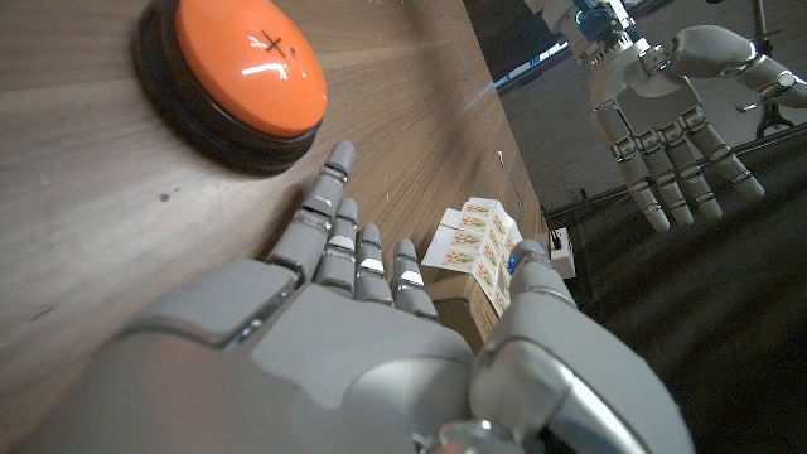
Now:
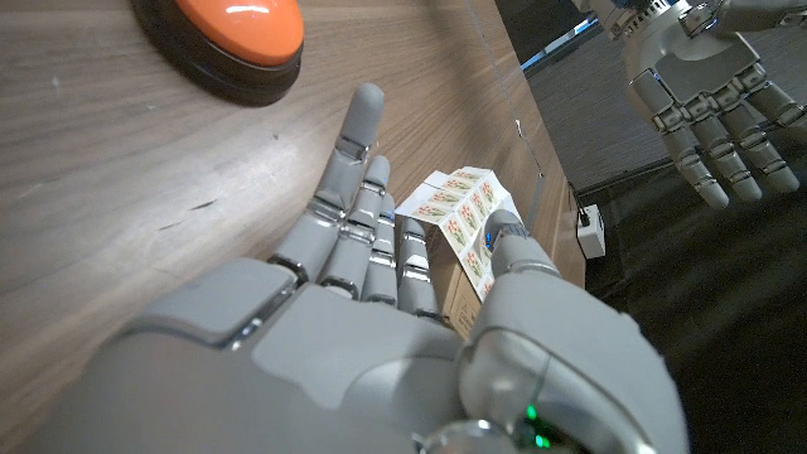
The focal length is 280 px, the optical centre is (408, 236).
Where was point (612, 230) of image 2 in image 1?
[579, 252]
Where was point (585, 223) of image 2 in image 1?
[557, 246]
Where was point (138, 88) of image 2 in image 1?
[144, 174]
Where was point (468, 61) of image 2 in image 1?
[458, 96]
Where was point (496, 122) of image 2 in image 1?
[483, 156]
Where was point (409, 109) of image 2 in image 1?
[412, 154]
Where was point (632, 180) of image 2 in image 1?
[595, 205]
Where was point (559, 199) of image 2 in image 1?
[534, 223]
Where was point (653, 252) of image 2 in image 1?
[617, 275]
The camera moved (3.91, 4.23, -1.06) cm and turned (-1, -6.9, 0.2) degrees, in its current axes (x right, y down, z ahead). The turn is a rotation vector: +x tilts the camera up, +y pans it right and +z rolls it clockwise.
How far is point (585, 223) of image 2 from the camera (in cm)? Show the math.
In image 1: (557, 246)
Lens distortion: small
Corrected for the turn = (557, 246) rotated by (1, 6.9, -0.2) degrees = (603, 241)
Parallax in x = 603 - 585 = 18 px
Pixels from centre = 603 - 408 = 195 px
Depth = (focal length × move right - pixels from centre × move ahead) / parallax = (280 × 3.91 - 195 × (-1.06)) / 18 = (1094.8 - (-206.7)) / 18 = 1301.5 / 18 = 72.3 cm
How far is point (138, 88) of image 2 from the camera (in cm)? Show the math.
In image 1: (144, 174)
Lens distortion: small, but non-square pixels can throw off triangulation
Depth by eye ≈ 14.0 cm
